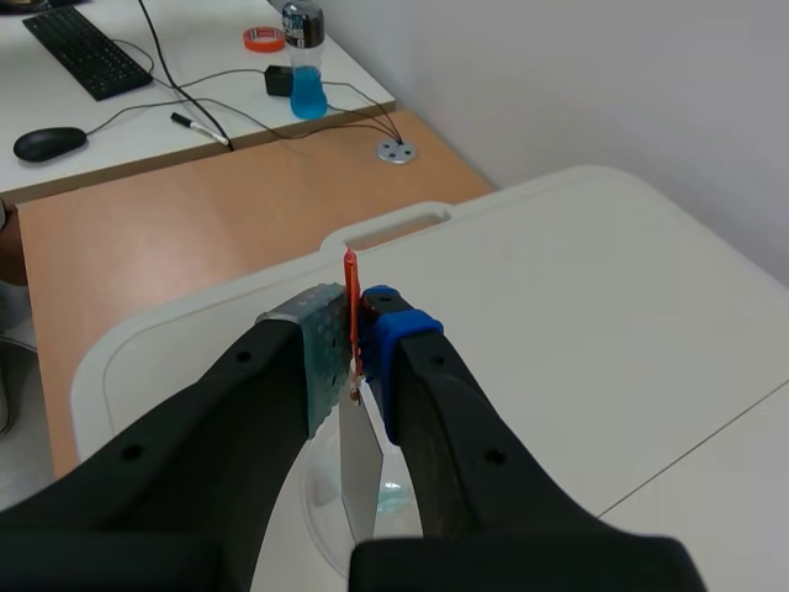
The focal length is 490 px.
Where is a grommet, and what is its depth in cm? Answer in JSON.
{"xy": [395, 151], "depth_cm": 88.8}
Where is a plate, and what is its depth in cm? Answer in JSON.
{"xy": [324, 490], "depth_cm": 29.1}
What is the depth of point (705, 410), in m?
0.348
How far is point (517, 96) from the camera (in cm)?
71.9
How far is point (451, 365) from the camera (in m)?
0.090
